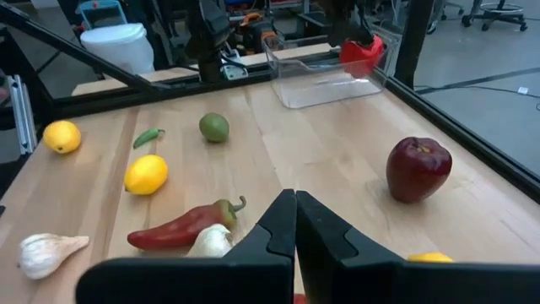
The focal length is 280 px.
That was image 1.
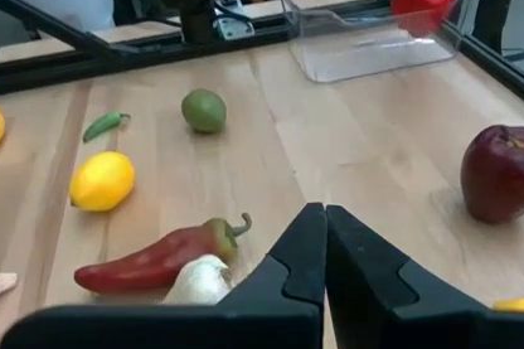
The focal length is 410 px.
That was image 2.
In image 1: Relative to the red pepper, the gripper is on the right.
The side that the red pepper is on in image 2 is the left.
